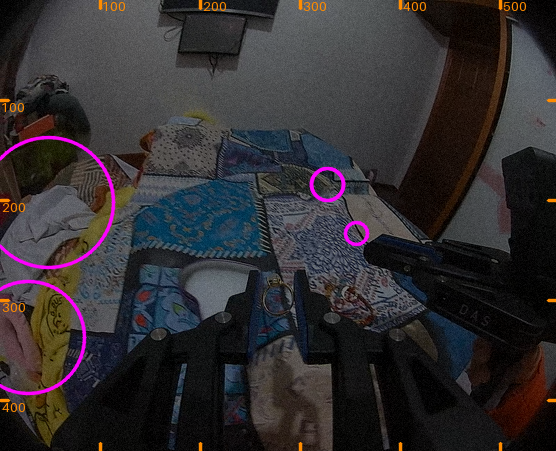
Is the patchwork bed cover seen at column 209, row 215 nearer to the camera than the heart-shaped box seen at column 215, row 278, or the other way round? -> Pretty sure it's the heart-shaped box.
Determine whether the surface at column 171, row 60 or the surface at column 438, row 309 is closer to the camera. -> The surface at column 438, row 309 is the nearer one.
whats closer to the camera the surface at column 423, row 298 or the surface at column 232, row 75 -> The surface at column 423, row 298 is closest.
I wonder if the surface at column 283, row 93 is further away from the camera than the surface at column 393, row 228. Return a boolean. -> True
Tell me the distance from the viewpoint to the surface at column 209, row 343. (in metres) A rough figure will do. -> Its depth is about 0.06 meters.
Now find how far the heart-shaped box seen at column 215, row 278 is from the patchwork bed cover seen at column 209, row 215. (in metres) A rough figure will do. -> Straight line: 0.14 meters.
